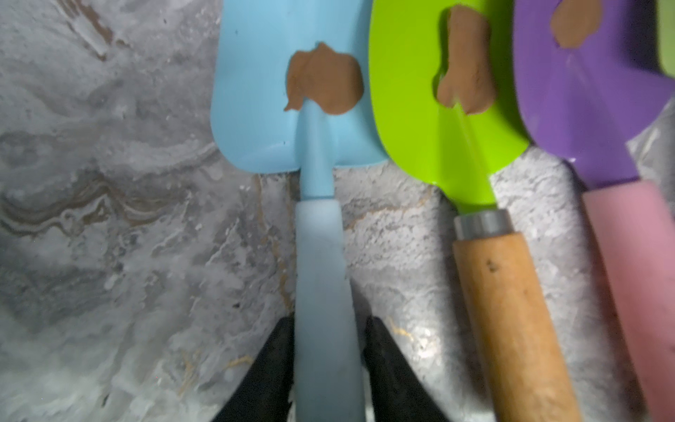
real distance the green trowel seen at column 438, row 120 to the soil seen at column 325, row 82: 2 inches
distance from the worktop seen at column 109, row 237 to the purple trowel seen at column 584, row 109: 8 inches
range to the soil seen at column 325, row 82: 4 inches
